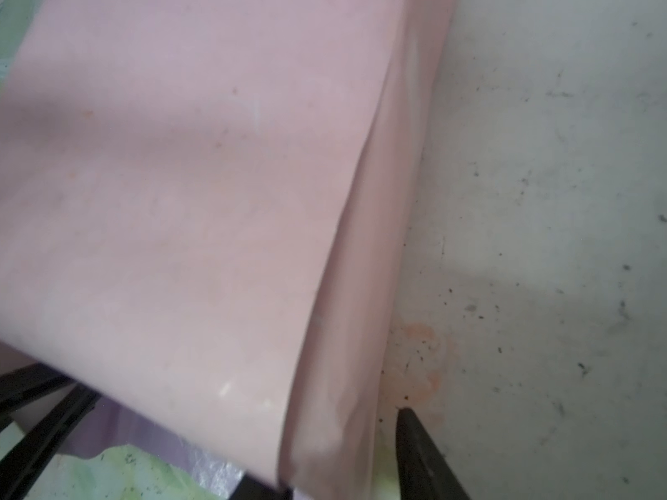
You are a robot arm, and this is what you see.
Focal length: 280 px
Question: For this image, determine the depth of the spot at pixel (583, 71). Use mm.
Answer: Maybe 124mm.

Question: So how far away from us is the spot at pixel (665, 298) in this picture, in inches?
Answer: Depth: 3.8in.

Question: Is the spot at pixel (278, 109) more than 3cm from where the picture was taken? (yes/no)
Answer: yes

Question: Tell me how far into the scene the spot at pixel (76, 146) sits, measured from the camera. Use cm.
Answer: I'd estimate 8.7cm.

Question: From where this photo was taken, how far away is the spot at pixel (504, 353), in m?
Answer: About 0.109m.

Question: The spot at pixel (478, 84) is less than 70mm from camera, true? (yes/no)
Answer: no

